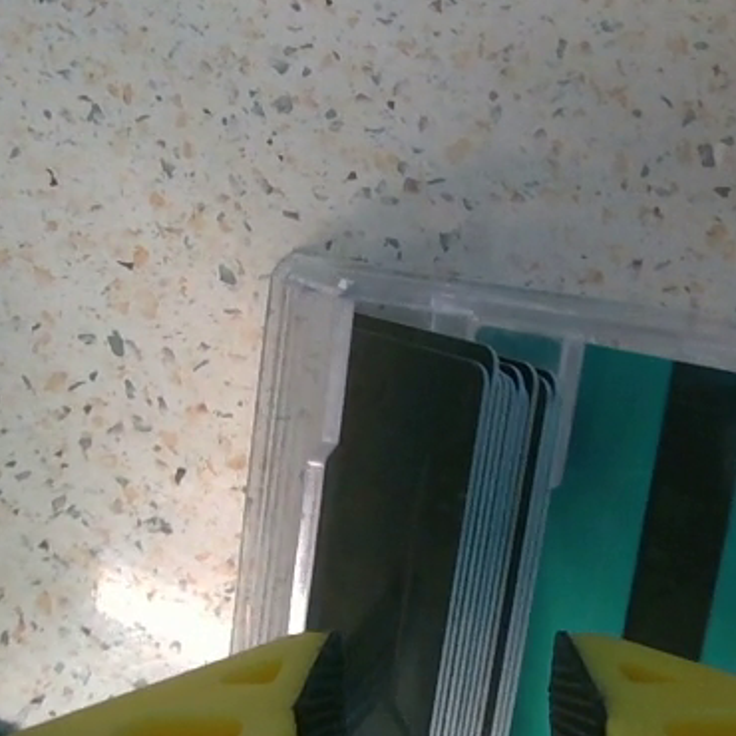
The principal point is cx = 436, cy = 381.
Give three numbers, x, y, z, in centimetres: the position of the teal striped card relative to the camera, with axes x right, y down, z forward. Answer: (2.7, 2.7, 12.0)
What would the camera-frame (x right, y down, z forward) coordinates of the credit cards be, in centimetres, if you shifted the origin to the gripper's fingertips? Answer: (0.4, -1.1, 1.5)
